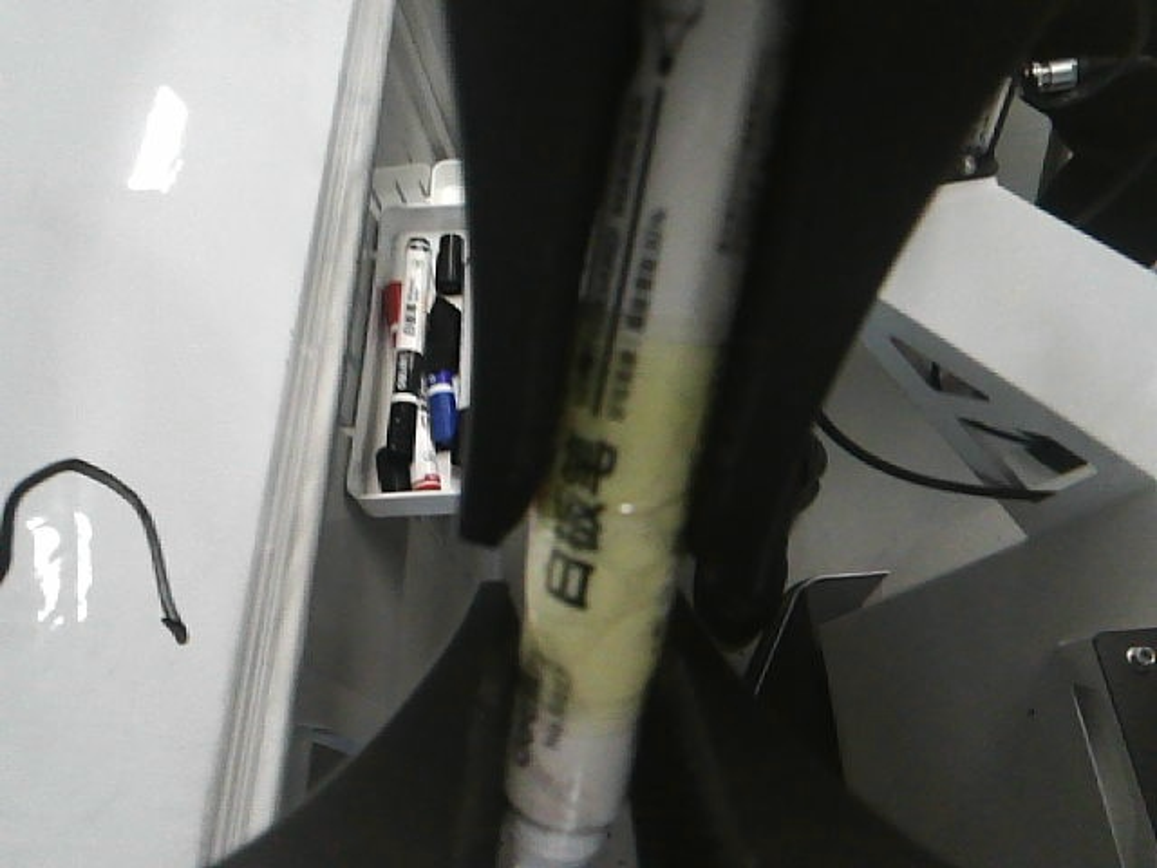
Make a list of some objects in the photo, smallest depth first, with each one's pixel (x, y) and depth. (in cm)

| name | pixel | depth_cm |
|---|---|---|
| whiteboard | [163, 161] | 30.8 |
| black marker pen | [393, 462] | 46.1 |
| blue marker pen | [443, 326] | 50.6 |
| black marker pen | [451, 255] | 53.1 |
| white plastic tray | [398, 223] | 54.4 |

